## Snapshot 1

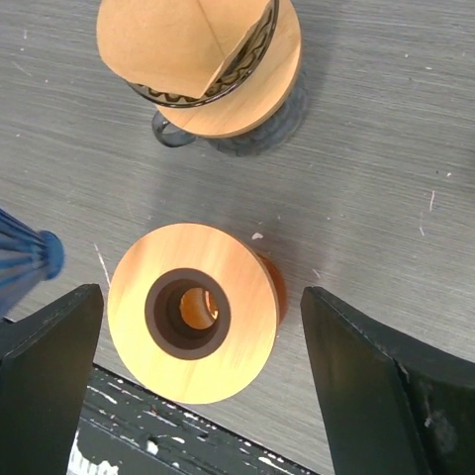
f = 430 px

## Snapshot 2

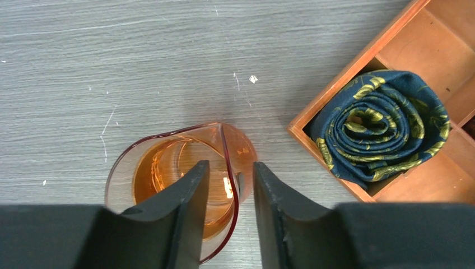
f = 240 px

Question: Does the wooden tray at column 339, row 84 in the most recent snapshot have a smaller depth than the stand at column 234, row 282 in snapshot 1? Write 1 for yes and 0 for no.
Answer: 1

